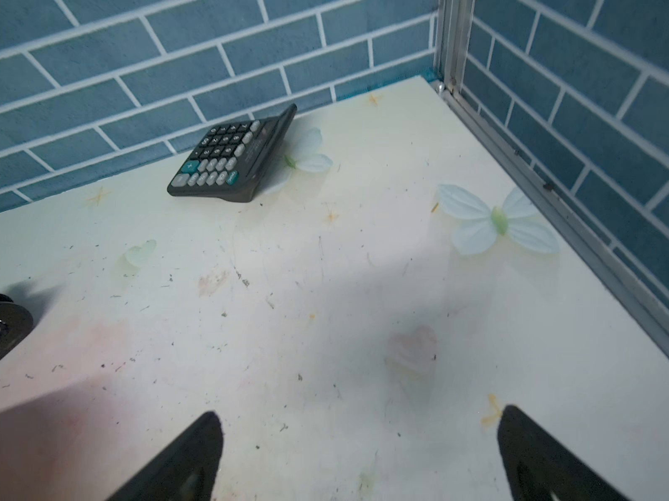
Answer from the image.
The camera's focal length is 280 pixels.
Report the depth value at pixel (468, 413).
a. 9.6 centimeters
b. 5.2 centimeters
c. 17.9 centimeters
c. 17.9 centimeters
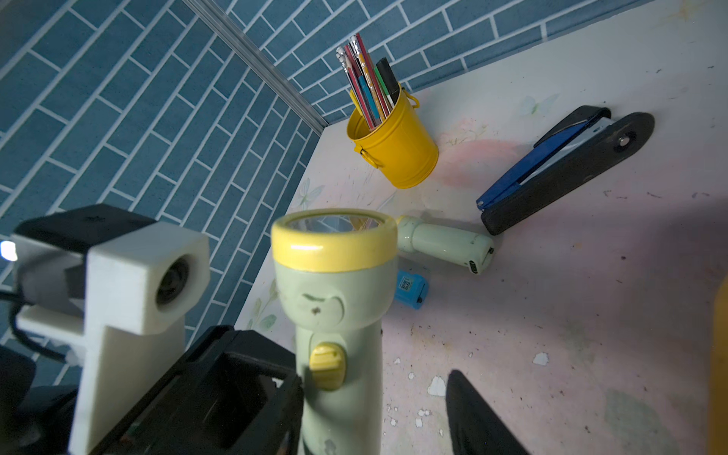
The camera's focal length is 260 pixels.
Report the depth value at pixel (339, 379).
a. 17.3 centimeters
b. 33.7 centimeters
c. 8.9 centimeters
c. 8.9 centimeters
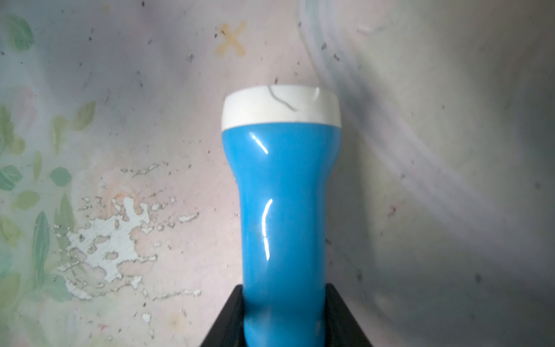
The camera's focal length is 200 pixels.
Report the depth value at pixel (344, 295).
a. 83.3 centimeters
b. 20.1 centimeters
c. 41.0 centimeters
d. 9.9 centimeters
d. 9.9 centimeters
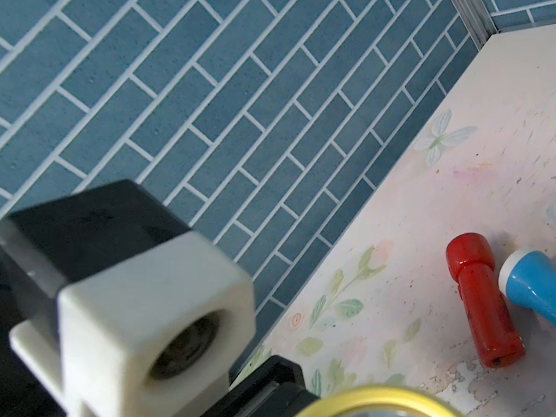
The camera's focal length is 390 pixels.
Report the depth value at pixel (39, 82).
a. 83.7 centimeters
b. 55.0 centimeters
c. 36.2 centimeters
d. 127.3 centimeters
b. 55.0 centimeters
